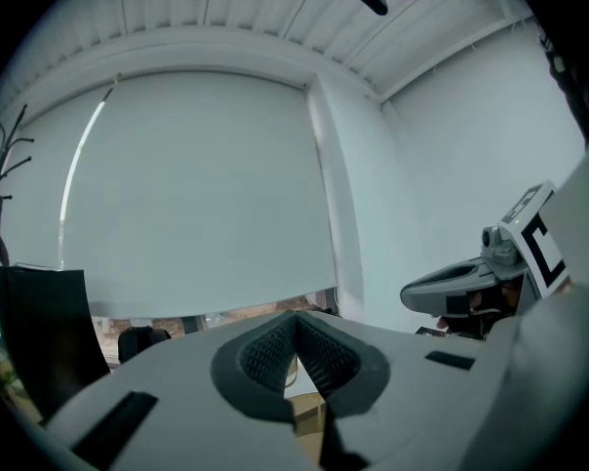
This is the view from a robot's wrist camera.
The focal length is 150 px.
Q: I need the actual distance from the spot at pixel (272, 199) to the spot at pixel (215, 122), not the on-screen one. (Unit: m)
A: 0.632 m.
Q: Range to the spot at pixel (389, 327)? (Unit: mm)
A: 864 mm.
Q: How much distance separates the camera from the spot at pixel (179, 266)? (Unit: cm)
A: 56.8 cm.
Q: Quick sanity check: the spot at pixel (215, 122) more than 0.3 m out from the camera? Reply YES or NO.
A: YES.
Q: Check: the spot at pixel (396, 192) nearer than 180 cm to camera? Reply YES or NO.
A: YES.
